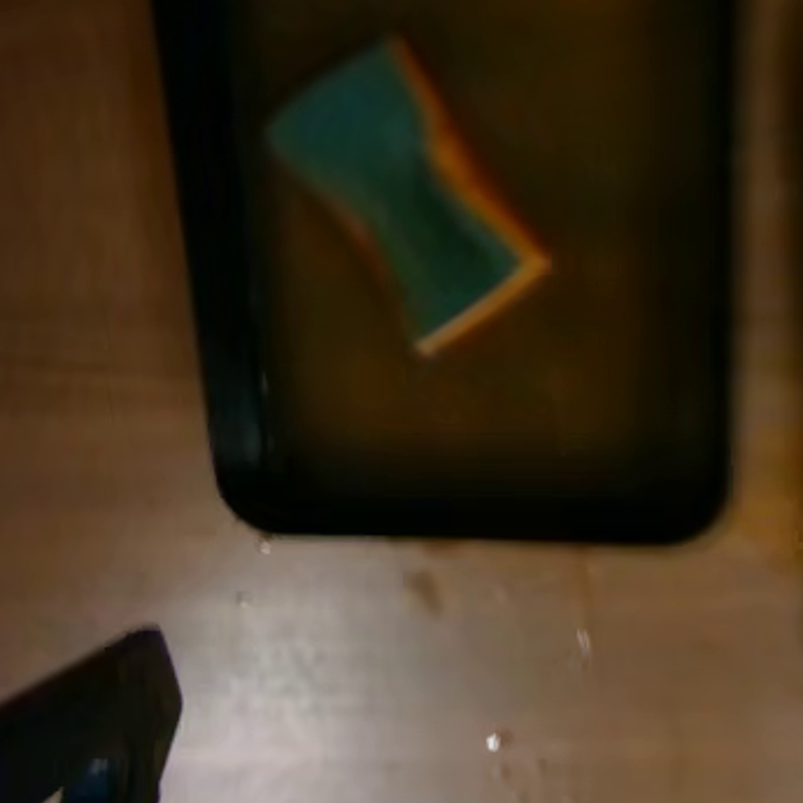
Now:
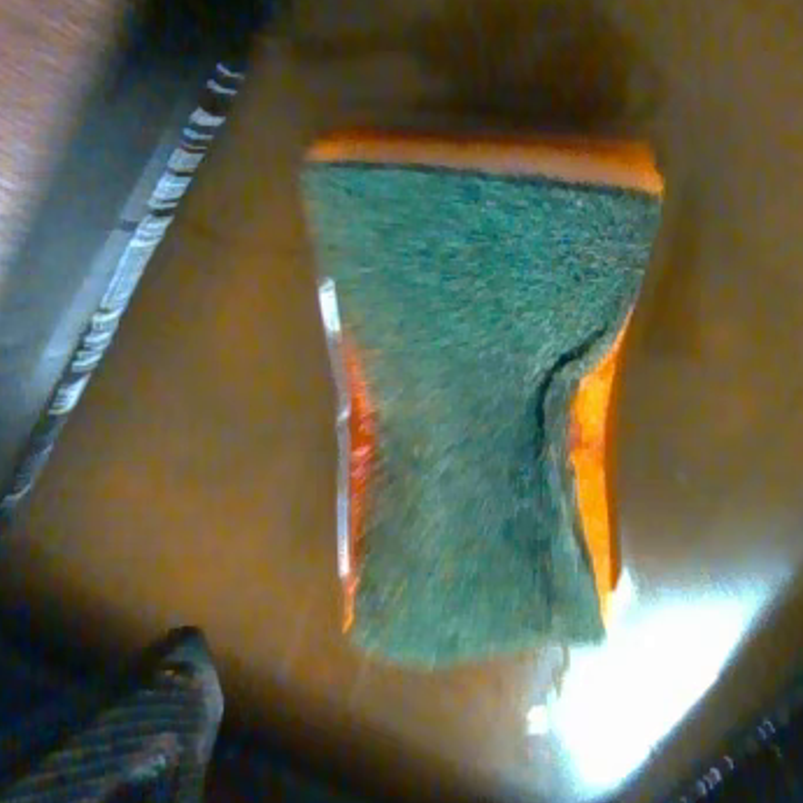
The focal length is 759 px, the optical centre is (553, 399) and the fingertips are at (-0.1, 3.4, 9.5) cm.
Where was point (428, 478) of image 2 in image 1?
[387, 235]
